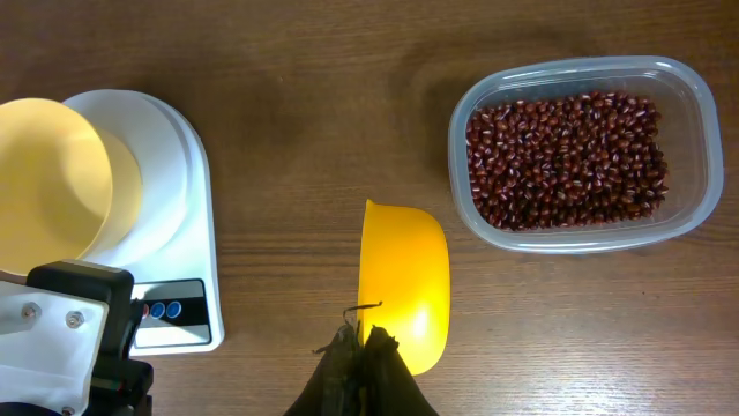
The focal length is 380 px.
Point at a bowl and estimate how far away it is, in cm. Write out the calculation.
Pixel: (655, 76)
Edges: (449, 166), (719, 144)
Apparent span = sqrt((719 - 449)**2 + (166 - 144)**2) = 271 px
Actual span ~ 16.4 cm
Depth = focal length * actual span / apparent span = 380 * 16.4 / 271 = 23.0 cm
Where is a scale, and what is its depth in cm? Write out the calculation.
Pixel: (165, 252)
Edges: (130, 91), (163, 354)
Apparent span = sqrt((163 - 130)**2 + (354 - 91)**2) = 265 px
Actual span ~ 21.7 cm
Depth = focal length * actual span / apparent span = 380 * 21.7 / 265 = 31.1 cm
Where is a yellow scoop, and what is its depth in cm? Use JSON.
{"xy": [71, 178], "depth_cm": 29.6}
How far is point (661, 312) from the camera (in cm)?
29.6
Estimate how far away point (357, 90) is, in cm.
32.4
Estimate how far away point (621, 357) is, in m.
0.297
